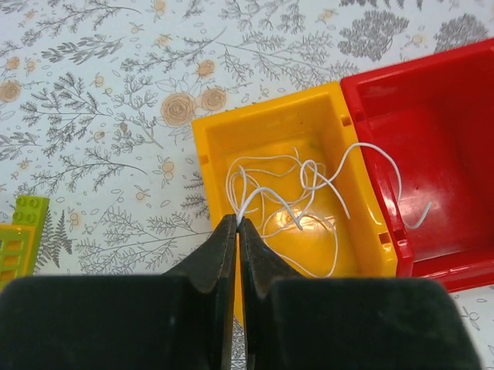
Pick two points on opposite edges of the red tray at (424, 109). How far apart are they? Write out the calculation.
True size ≈ 17.9 cm
Edges: (416, 59), (477, 285)
Apparent size = sqrt((477 - 416)^2 + (285 - 59)^2) = 234 px
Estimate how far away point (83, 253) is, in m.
0.317
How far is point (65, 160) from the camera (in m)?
0.341
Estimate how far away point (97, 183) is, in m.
0.330
